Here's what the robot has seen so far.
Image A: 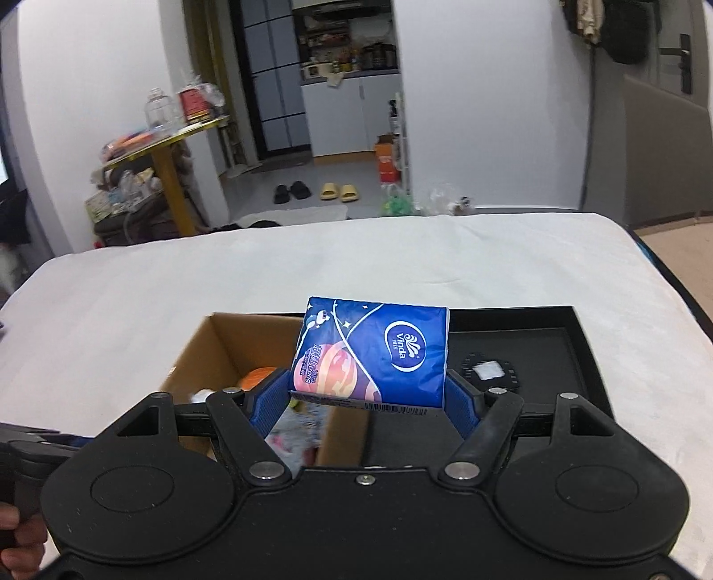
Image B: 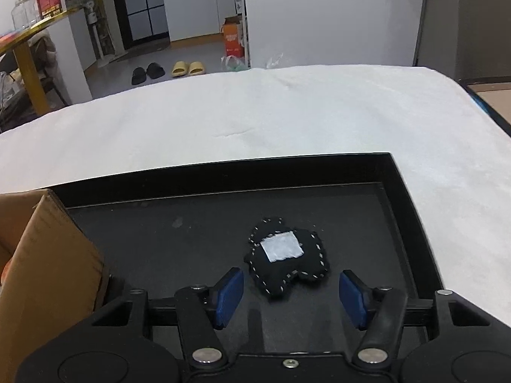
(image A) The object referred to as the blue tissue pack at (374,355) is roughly 0.059 meters long.
